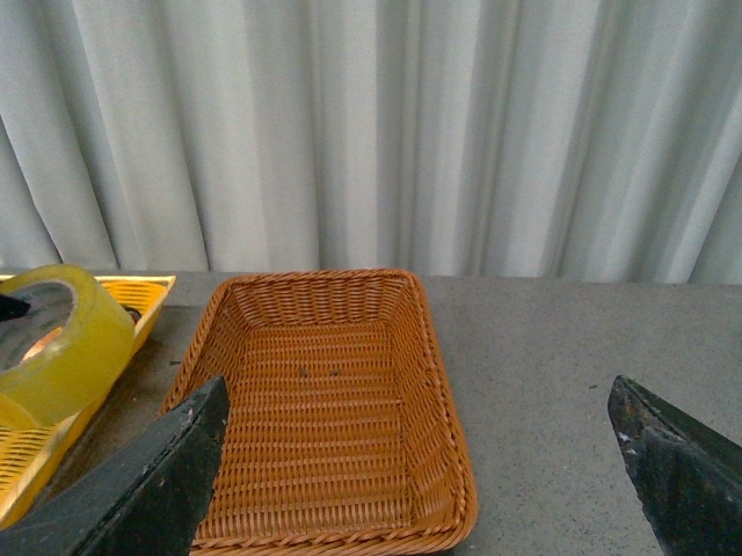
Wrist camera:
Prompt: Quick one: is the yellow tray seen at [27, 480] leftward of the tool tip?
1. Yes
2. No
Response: 1. Yes

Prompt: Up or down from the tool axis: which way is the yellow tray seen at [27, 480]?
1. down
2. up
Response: 1. down

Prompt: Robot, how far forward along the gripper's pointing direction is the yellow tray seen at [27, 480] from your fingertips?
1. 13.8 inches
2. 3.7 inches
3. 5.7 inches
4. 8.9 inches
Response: 3. 5.7 inches

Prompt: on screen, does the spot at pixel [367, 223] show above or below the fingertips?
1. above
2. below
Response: 1. above

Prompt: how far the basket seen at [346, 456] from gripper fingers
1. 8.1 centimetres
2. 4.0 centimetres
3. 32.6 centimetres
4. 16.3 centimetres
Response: 3. 32.6 centimetres

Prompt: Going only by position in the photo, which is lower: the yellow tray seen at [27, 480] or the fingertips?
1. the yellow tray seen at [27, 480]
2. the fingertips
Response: 1. the yellow tray seen at [27, 480]

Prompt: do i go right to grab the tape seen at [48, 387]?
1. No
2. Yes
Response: 1. No

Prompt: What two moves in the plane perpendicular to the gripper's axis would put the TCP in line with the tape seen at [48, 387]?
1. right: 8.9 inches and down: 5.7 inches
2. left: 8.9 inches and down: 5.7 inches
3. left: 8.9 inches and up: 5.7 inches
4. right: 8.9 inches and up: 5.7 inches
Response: 2. left: 8.9 inches and down: 5.7 inches

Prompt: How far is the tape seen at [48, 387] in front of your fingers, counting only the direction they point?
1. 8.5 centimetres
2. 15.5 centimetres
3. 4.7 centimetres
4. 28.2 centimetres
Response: 2. 15.5 centimetres

